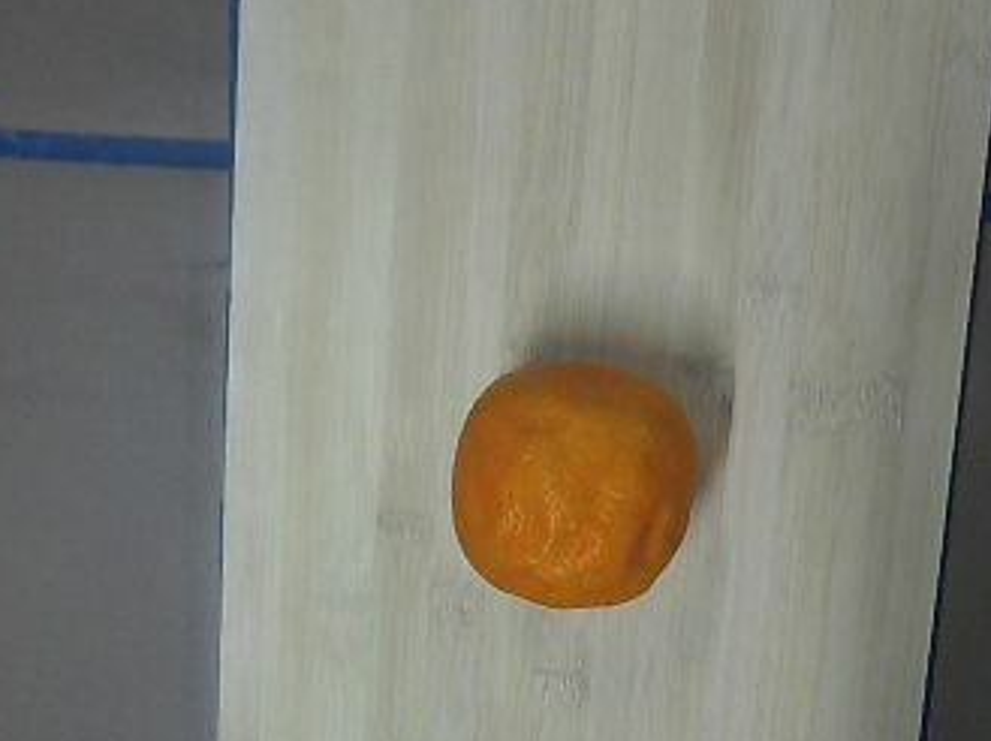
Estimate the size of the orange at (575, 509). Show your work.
Real size ≈ 6.8 cm
Opposite edges: (575, 362), (575, 606)
Size in pixels = 606 - 362 = 244 px
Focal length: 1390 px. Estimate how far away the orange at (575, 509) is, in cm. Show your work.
Depth = focal length × real size / size in pixels = 1390 × 6.8 / 244 = 38.7 cm
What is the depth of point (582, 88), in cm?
41.4
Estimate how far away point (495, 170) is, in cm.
42.1
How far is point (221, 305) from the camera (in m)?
0.440
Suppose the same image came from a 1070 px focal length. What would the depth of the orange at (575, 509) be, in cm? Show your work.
Depth = focal length × real size / size in pixels = 1070 × 6.8 / 244 = 29.8 cm
